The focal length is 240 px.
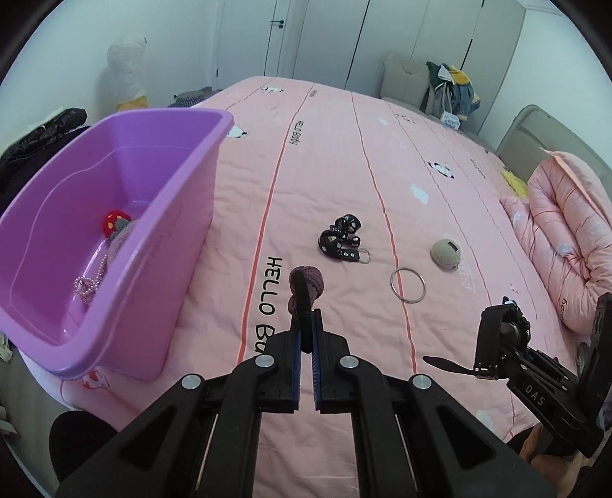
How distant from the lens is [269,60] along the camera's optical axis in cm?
206.2

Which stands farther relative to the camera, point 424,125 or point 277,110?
point 424,125

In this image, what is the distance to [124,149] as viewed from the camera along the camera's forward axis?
0.944ft

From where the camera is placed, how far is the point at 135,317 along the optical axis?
142 millimetres

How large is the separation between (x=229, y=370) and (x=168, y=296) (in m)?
0.11

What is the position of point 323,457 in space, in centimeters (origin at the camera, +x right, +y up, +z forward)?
(1.9, -23.9, 20.2)

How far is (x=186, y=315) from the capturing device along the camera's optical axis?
0.28m

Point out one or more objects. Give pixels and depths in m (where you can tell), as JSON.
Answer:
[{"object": "grey round pouch", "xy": [446, 254], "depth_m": 0.413}, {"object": "mauve knotted hair tie", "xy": [315, 279]}, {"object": "key ring", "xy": [342, 239]}, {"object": "folded pink quilt", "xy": [566, 238]}, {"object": "silver bangle", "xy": [408, 285]}, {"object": "purple bin", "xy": [184, 215], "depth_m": 0.216}]

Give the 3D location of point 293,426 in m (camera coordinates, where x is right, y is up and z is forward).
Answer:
(-0.016, -0.198, 0.223)

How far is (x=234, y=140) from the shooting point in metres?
0.57

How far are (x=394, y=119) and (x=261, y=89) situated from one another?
0.71 metres

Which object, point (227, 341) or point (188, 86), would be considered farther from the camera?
point (188, 86)

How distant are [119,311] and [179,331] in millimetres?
186

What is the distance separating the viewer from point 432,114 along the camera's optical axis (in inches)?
62.61

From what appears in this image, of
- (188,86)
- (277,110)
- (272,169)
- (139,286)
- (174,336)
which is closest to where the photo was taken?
(139,286)

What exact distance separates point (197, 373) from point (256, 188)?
0.36 m

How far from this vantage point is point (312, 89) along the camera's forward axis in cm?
109.2

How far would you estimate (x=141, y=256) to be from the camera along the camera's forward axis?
0.397ft
